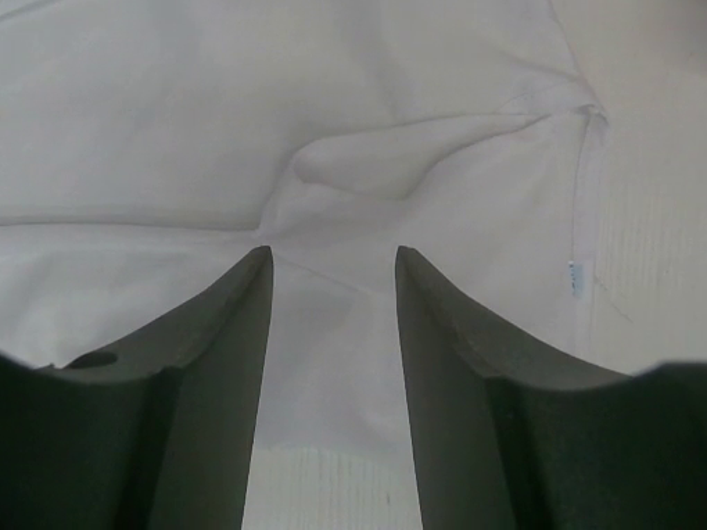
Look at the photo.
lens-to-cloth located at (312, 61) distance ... 29.9 cm
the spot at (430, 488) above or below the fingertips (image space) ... below
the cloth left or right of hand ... left
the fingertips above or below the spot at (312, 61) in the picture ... below
